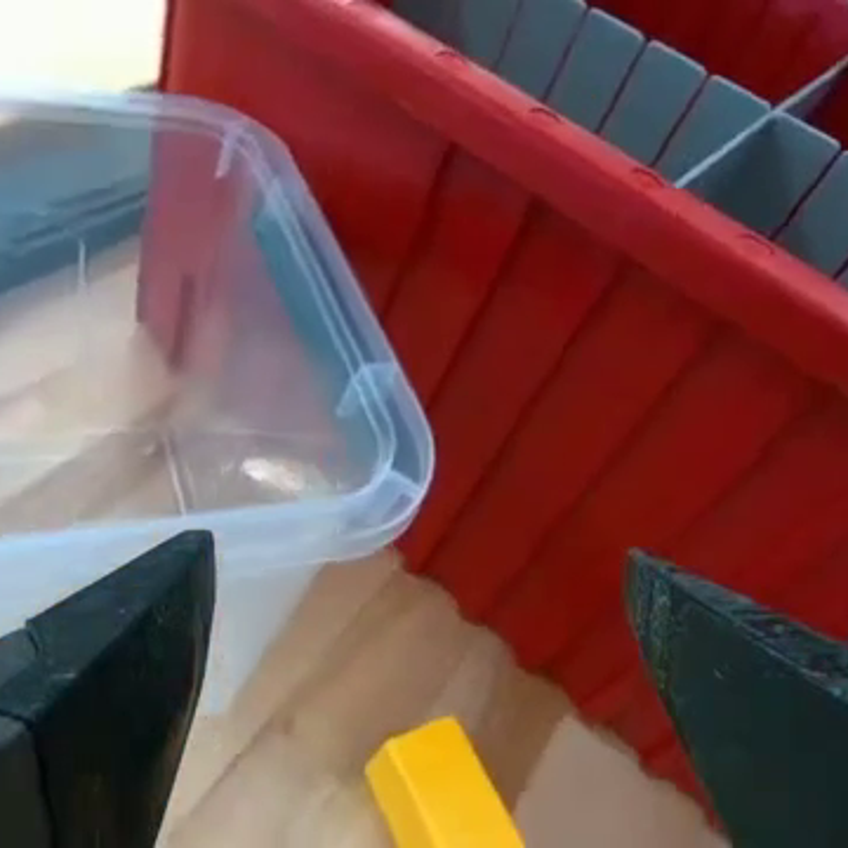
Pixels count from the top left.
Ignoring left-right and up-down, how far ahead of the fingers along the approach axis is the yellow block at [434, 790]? Roughly 101 mm.
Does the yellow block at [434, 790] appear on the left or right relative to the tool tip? My answer: right.
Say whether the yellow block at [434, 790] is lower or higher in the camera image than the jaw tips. The yellow block at [434, 790] is lower in the camera image.
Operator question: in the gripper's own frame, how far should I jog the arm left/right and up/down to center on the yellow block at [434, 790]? Move 20 mm to the right and 144 mm down.
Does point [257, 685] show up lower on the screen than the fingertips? Yes.
